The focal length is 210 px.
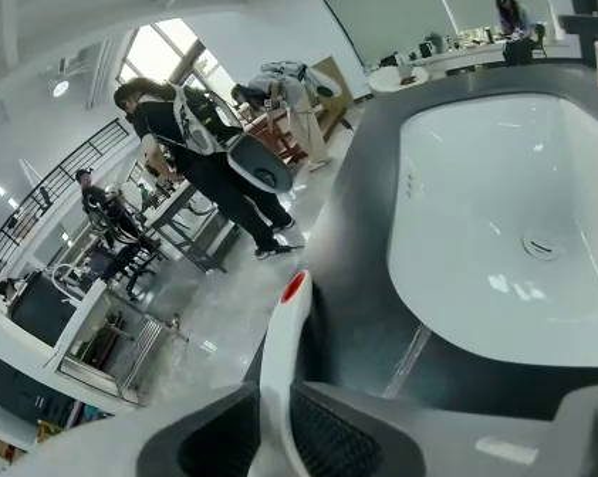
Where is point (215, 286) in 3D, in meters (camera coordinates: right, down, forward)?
(-0.747, 0.414, 1.788)

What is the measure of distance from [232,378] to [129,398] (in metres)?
1.06

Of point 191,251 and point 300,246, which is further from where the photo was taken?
point 191,251

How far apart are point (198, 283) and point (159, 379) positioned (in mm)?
1003

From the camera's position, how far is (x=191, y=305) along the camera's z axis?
176.1 cm

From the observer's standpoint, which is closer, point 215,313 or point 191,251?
point 215,313

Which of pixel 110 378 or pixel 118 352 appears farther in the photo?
pixel 118 352

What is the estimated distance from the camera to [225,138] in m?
1.26

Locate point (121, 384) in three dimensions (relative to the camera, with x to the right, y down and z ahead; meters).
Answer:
(-1.397, 1.109, 1.097)

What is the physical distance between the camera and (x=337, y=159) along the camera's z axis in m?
2.49

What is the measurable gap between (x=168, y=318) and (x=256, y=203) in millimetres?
1351

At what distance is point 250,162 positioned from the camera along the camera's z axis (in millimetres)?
1326

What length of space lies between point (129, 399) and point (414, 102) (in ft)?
7.49

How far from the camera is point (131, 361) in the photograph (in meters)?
1.22

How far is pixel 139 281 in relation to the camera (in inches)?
87.67

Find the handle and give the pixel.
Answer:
(286, 348)

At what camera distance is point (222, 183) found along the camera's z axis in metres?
1.36

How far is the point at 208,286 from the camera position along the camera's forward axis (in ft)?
6.06
